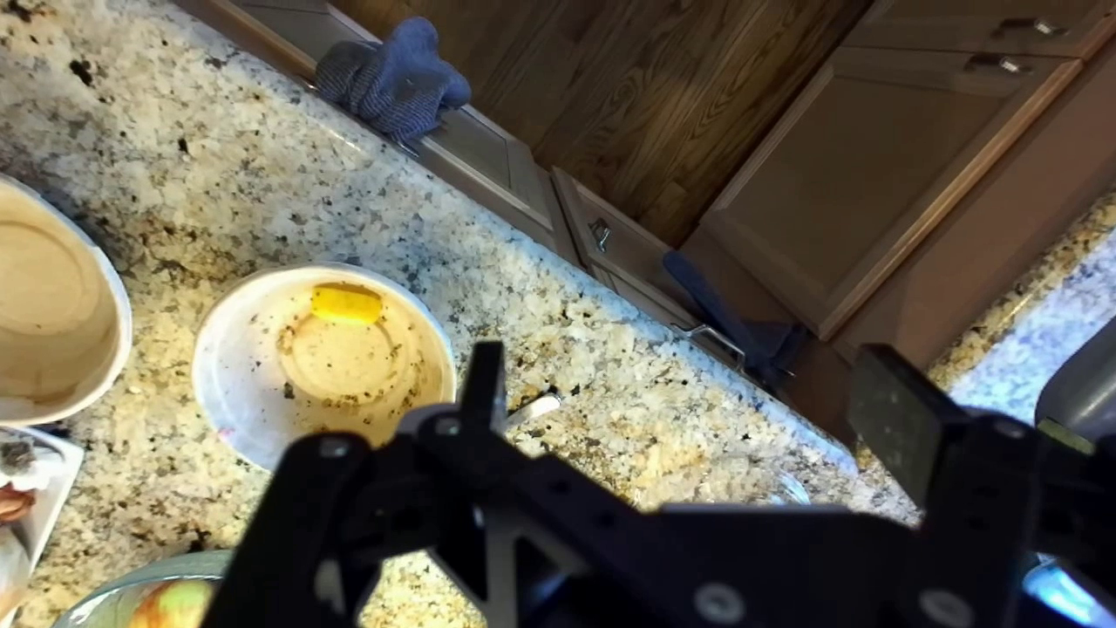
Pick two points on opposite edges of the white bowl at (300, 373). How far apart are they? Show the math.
Physical size ~ 19.9 cm
Edges: (193, 387), (442, 330)
Apparent size = sqrt((442 - 193)**2 + (387 - 330)**2) = 255 px
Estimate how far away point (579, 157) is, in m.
1.45
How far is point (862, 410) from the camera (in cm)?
15.4
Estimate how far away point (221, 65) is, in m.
0.46
